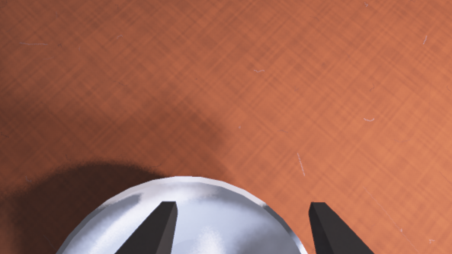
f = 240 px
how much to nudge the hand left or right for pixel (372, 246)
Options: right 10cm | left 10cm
right 10cm
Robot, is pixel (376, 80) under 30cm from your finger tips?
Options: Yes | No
Yes
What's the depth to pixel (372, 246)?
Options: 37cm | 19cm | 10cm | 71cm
19cm
